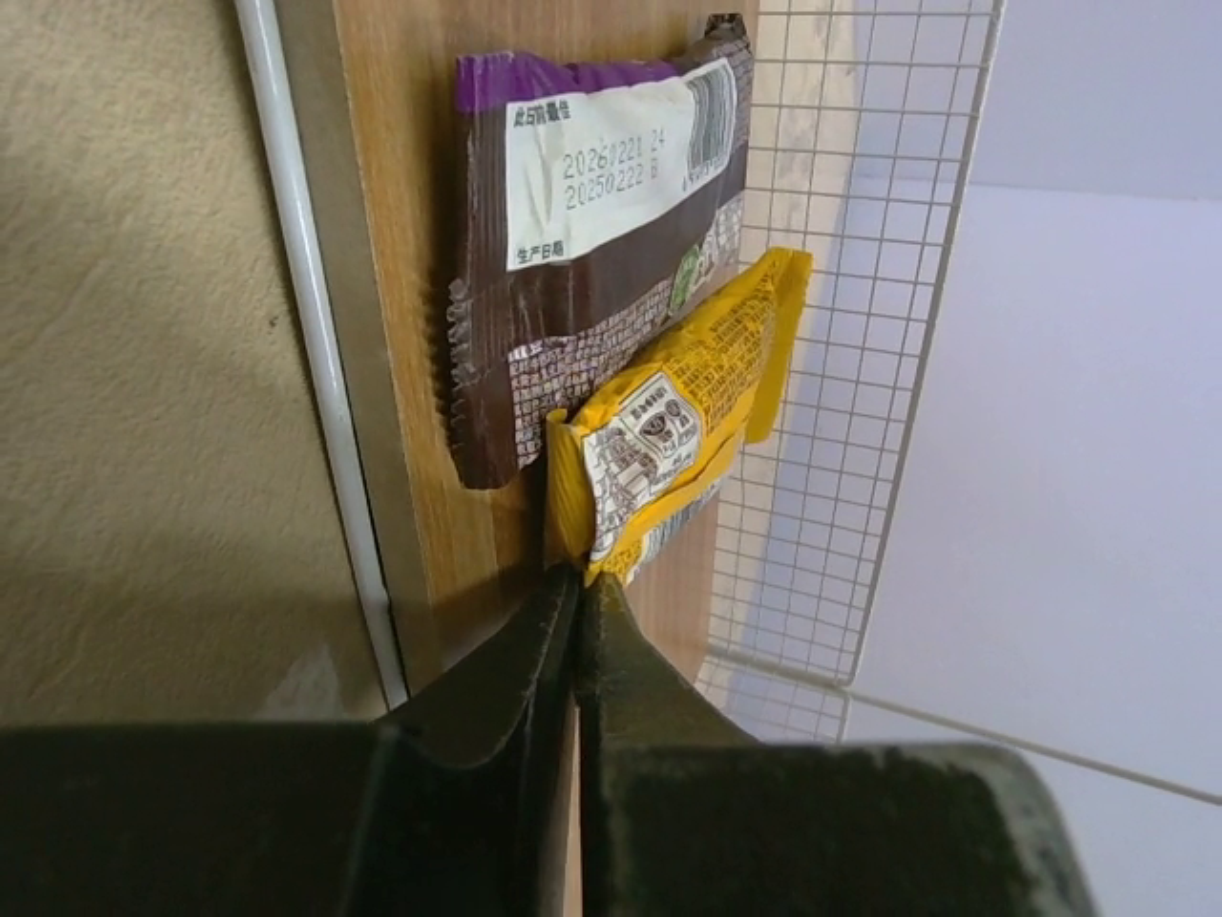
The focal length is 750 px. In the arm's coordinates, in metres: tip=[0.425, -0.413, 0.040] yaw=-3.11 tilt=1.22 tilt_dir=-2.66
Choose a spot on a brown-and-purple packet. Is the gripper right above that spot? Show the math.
Brown-and-purple packet: at (604, 167)
Spot straight below the gripper: (485, 564)
Offset right in the image ≈ -0.001 m
Offset up in the image ≈ 0.078 m
Image right, in the arm's axes = (cos(yaw), sin(yaw)) = (cos(-3.11), sin(-3.11)) = (-1.000, -0.032)
Image up, in the arm's axes = (-sin(yaw), cos(yaw)) = (0.032, -1.000)
Move = offset right × image right + offset up × image up = -0.001 × (-1.000, -0.032) + 0.078 × (0.032, -1.000) = (0.003, -0.078) m
New position = tip + move = (0.425, -0.413) + (0.003, -0.078) = (0.428, -0.491) m
Distance to move = √(0.003² + (-0.078)²) = 0.078 m
Lined up (within 0.02 m)? 0.078 ≥ 0.02, so no
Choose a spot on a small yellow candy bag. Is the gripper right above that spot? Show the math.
Small yellow candy bag: at (642, 457)
Spot straight below the gripper: (485, 564)
Offset right in the image ≈ 0.007 m
Offset up in the image ≈ 0.028 m
Image right, in the arm's axes = (cos(yaw), sin(yaw)) = (cos(-3.11), sin(-3.11)) = (-1.000, -0.032)
Image up, in the arm's axes = (-sin(yaw), cos(yaw)) = (0.032, -1.000)
Move = offset right × image right + offset up × image up = 0.007 × (-1.000, -0.032) + 0.028 × (0.032, -1.000) = (-0.006, -0.028) m
New position = tip + move = (0.425, -0.413) + (-0.006, -0.028) = (0.419, -0.441) m
Distance to move = √((-0.006)² + (-0.028)²) = 0.029 m
Lined up (within 0.02 m)? 0.029 ≥ 0.02, so no
